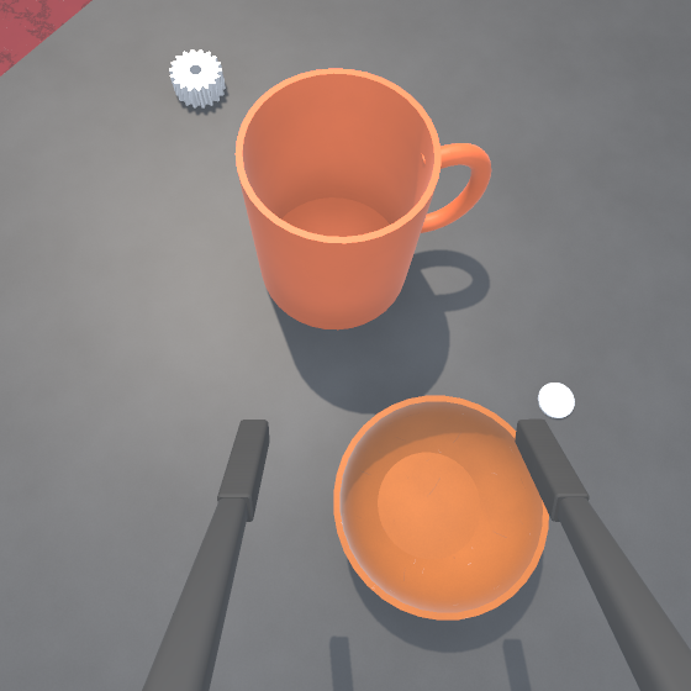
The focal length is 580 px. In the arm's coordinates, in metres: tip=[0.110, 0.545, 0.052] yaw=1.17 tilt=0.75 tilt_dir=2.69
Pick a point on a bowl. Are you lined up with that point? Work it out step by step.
Bowl: pixel (439, 508)
Spot straight below the gripper: (361, 475)
Error right in the image ≈ 0.041 m
Error up in the image ≈ -0.016 m
Image right, in the arm's axes = (cos(yaw), sin(yaw)) = (cos(1.17), sin(1.17)) = (0.390, 0.921)
Image up, in the arm's axes = (-sin(yaw), cos(yaw)) = (-0.921, 0.390)
Move = error right × image right + error up × image up = 0.041 × (0.390, 0.921) + (-0.016) × (-0.921, 0.390) = (0.031, 0.032) m
Target = tip + move = (0.110, 0.545) + (0.031, 0.032) = (0.141, 0.577) m
Distance to move = √(0.031² + 0.032²) = 0.045 m
Lined up (within 0.02 m)? 0.045 ≥ 0.02, so no
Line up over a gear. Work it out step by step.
Gear: pixel (198, 78)
Spot straight below the gripper: (361, 475)
Error right in the image ≈ -0.100 m
Error up in the image ≈ 0.244 m
Image right, in the arm's axes = (cos(yaw), sin(yaw)) = (cos(1.17), sin(1.17)) = (0.390, 0.921)
Image up, in the arm's axes = (-sin(yaw), cos(yaw)) = (-0.921, 0.390)
Move = error right × image right + error up × image up = -0.100 × (0.390, 0.921) + 0.244 × (-0.921, 0.390) = (-0.264, 0.003) m
Target = tip + move = (0.110, 0.545) + (-0.264, 0.003) = (-0.154, 0.548) m
Distance to move = √((-0.264)² + 0.003²) = 0.264 m
Lined up before moving (within 0.02 m)? 0.264 ≥ 0.02, so no
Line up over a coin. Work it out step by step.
Coin: pixel (555, 400)
Spot straight below the gripper: (361, 475)
Error right in the image ≈ 0.110 m
Error up in the image ≈ 0.041 m
Image right, in the arm's axes = (cos(yaw), sin(yaw)) = (cos(1.17), sin(1.17)) = (0.390, 0.921)
Image up, in the arm's axes = (-sin(yaw), cos(yaw)) = (-0.921, 0.390)
Move = error right × image right + error up × image up = 0.110 × (0.390, 0.921) + 0.041 × (-0.921, 0.390) = (0.005, 0.117) m
Target = tip + move = (0.110, 0.545) + (0.005, 0.117) = (0.115, 0.662) m
Distance to move = √(0.005² + 0.117²) = 0.117 m
Lined up before moving (within 0.02 m)? 0.117 ≥ 0.02, so no
